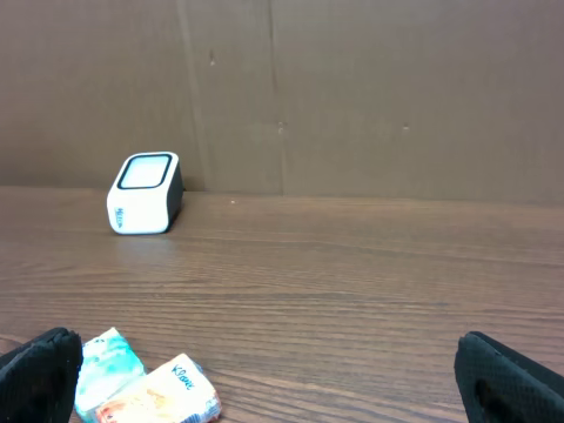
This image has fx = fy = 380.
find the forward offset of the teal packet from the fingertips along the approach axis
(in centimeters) 14.2 cm
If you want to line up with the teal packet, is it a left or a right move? Left
